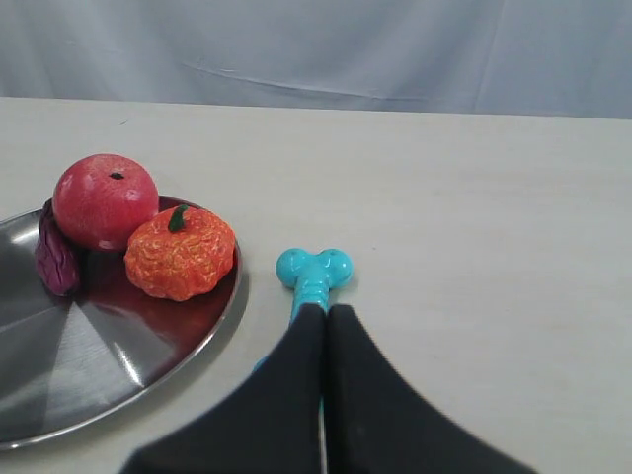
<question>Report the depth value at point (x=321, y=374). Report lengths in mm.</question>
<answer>Roughly 91mm</answer>
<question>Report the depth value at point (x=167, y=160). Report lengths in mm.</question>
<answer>Roughly 576mm</answer>
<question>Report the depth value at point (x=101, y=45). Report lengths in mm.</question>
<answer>Roughly 984mm</answer>
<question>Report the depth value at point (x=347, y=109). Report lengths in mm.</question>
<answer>Roughly 1051mm</answer>
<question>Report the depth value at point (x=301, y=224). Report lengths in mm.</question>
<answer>Roughly 460mm</answer>
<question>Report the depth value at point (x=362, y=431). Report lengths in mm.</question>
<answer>Roughly 65mm</answer>
